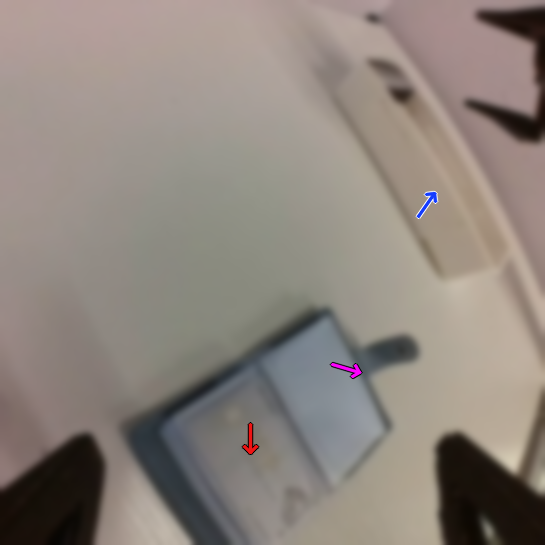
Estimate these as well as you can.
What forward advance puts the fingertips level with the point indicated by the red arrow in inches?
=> 2.6
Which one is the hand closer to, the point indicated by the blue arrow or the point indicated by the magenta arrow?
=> point indicated by the magenta arrow
